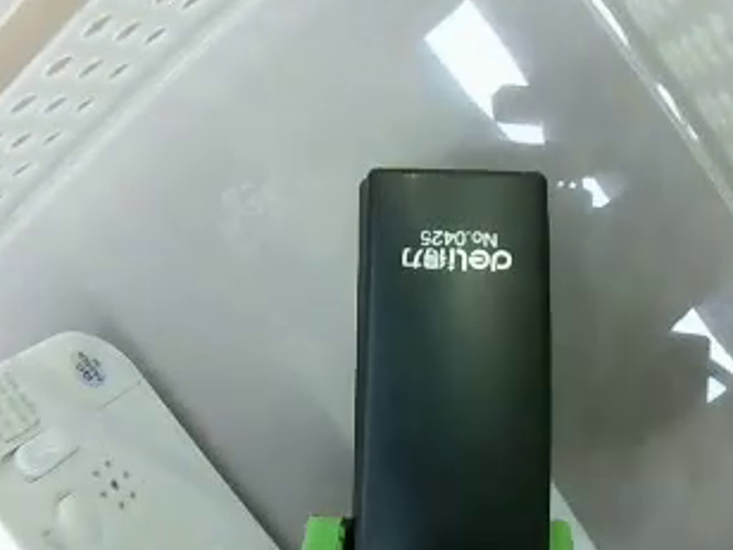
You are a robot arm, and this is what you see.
How far does the stapler located at (443, 439) lie from the point of view of this shot? Tell me briefly.

Roughly 0.117 metres.

Figure out whether pixel (562, 177) or pixel (117, 317) is nearer the camera. Tell me briefly.

It's pixel (562, 177).

For my depth test, please say which of pixel (70, 148) and pixel (91, 463) is the farther object. Tell me briefly.

Pixel (70, 148) is further.

From pixel (562, 177), how far is the stapler located at (443, 439)? Tell me briefly.

0.091 metres or so.

How far does pixel (660, 422) lie from the point of view of this shot? Tell me briefly.

Looks like 0.193 metres.

Find the distance between pixel (665, 503) and the camera. Tell me briefly.

It's about 0.196 metres away.

does the camera sit more than 0.42 metres from pixel (79, 496)

nope

